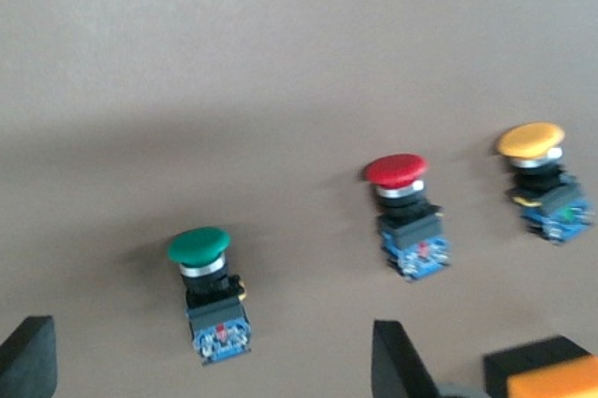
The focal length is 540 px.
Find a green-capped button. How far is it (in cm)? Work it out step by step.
Location: (197, 247)
Endpoints: (170, 257), (229, 237)
Span in pixels = sqrt((229 - 170)^2 + (257 - 237)^2) = 62 px
Actual span ≈ 3.8 cm
Distance from the camera = focal length * actual span / span in pixels = 540 * 3.8 / 62 = 33.1 cm
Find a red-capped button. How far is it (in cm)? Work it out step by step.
Location: (396, 171)
Endpoints: (365, 171), (425, 171)
Span in pixels = 425 - 365 = 60 px
Actual span ≈ 3.9 cm
Distance from the camera = focal length * actual span / span in pixels = 540 * 3.9 / 60 = 35.1 cm
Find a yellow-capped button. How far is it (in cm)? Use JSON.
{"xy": [528, 141], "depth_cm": 36.3}
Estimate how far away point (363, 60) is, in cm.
35.7
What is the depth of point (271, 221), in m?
0.36
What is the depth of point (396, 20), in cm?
35.8
